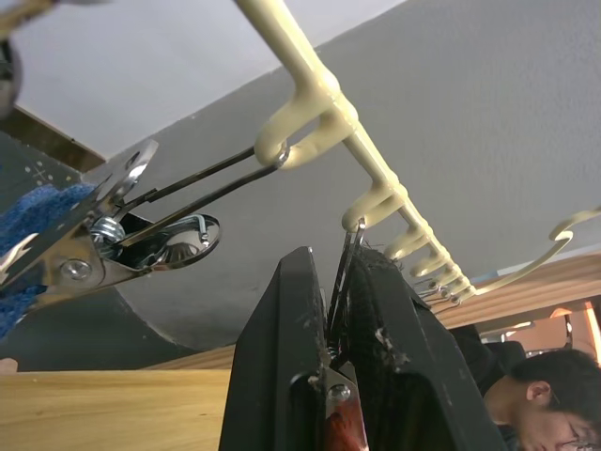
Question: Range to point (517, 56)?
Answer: 25.9 inches

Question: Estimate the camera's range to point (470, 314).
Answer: 17.0 inches

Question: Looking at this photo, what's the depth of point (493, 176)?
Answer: 26.7 inches

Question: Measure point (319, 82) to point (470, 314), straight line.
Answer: 16.9 inches

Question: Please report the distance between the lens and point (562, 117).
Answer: 24.9 inches

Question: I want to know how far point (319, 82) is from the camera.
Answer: 3.1 inches

